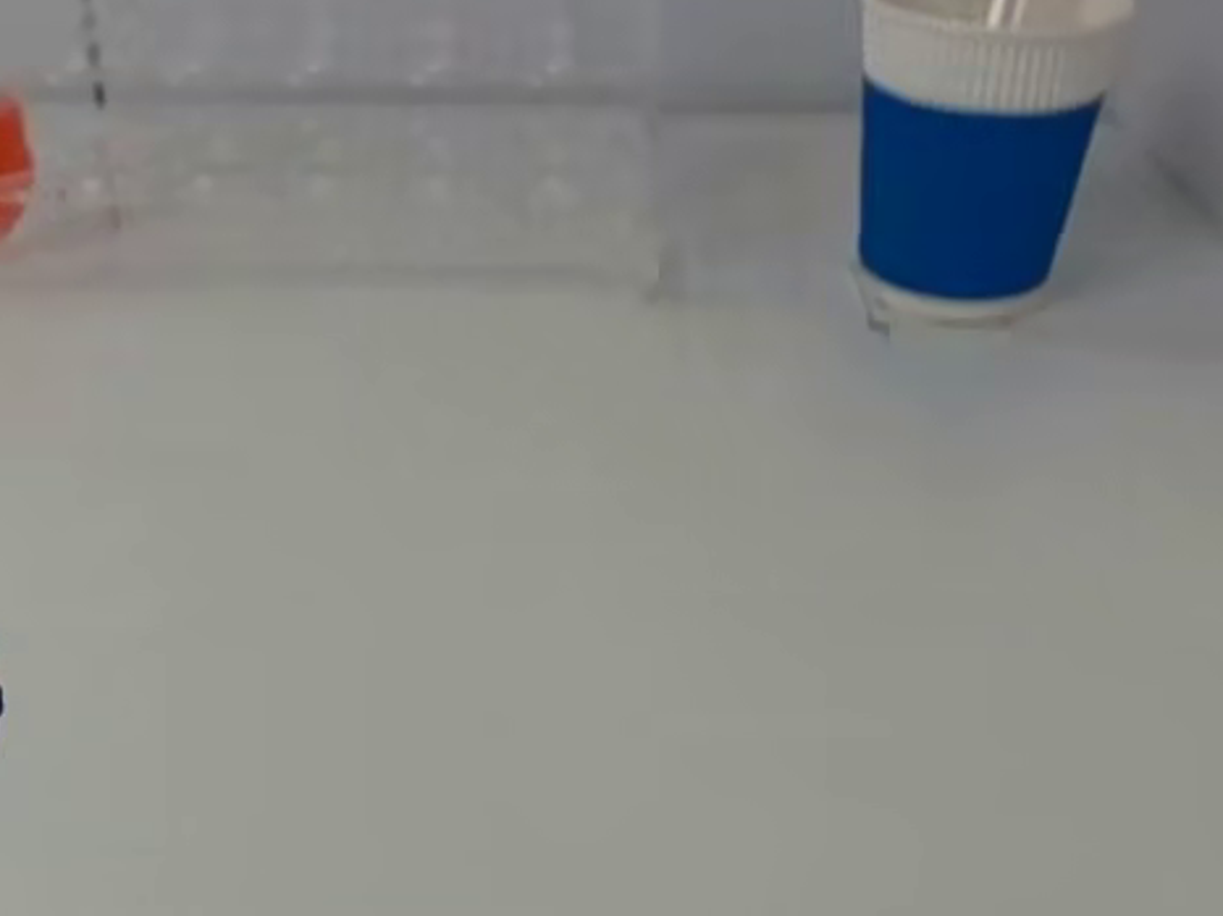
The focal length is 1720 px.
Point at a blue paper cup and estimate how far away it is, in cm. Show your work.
Position in the image: (985, 93)
Endpoints: (993, 319), (996, 30)
Span in pixels = √((996 - 993)² + (319 - 30)²) = 289 px
True span ≈ 8.6 cm
Distance from the camera = focal length × true span / span in pixels = 1720 × 8.6 / 289 = 51.2 cm
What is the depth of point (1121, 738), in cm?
36.0
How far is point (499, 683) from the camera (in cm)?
37.3
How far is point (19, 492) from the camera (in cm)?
43.6
